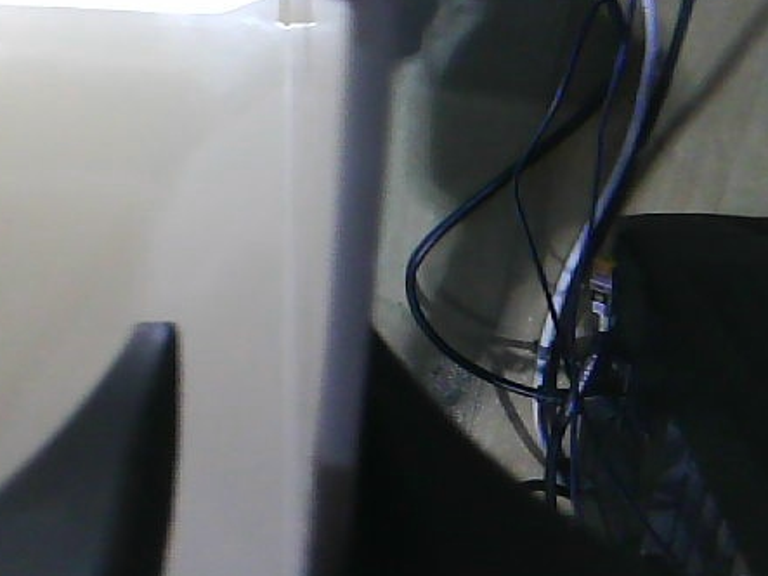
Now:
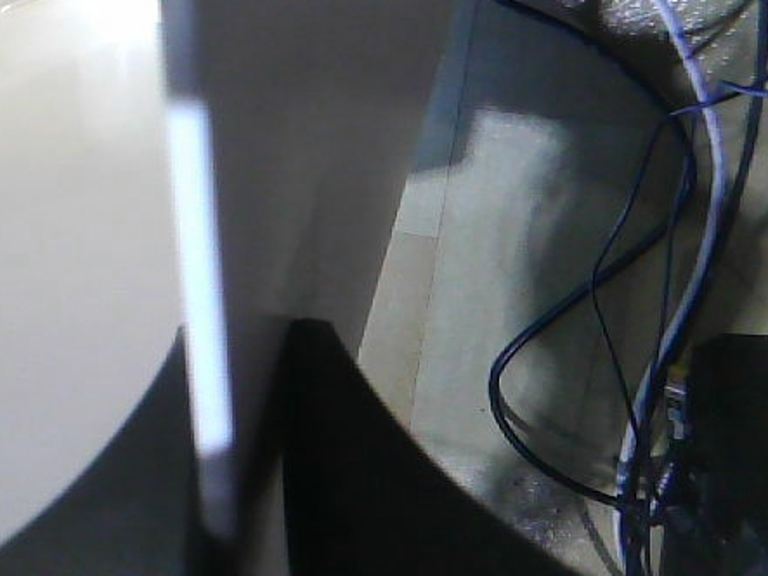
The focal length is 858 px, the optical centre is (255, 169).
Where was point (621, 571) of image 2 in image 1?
[542, 452]
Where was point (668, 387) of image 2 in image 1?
[592, 280]
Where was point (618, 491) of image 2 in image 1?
[538, 379]
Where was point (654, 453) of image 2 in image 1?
[577, 335]
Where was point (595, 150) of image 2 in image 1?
[517, 25]
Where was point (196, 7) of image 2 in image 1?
moved
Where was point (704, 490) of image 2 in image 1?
[627, 380]
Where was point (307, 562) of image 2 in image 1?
on the gripper
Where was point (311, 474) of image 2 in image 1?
on the gripper
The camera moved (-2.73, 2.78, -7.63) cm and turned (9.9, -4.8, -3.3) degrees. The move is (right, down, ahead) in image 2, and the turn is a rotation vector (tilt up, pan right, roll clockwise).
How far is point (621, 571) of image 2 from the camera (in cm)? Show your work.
Same point in image 1: (542, 452)
Lens distortion: small
Corrected for the turn = (542, 452) rotated by (-9.9, 4.8, 3.3) degrees = (628, 662)
Disparity in y = 662 − 571 = 91 px
Pixels from centre = 662 − 169 = 493 px
Depth = (focal length × move down − pixels from centre × move ahead) ÷ disparity = (858 × 2.78 − 493 × (-7.63)) ÷ 91 = (2385.24 − (-3761.59)) ÷ 91 = 6146.83 ÷ 91 = 67.5 cm
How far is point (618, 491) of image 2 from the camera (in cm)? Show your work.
Same point in image 1: (538, 379)
Lens distortion: small
Corrected for the turn = (538, 379) rotated by (-9.9, 4.8, 3.3) degrees = (623, 575)
Disparity in y = 575 − 491 = 84 px
Pixels from centre = 575 − 169 = 406 px
Depth = (focal length × move down − pixels from centre × move ahead) ÷ disparity = (858 × 2.78 − 406 × (-7.63)) ÷ 84 = (2385.24 − (-3097.78)) ÷ 84 = 5483.02 ÷ 84 = 65.3 cm
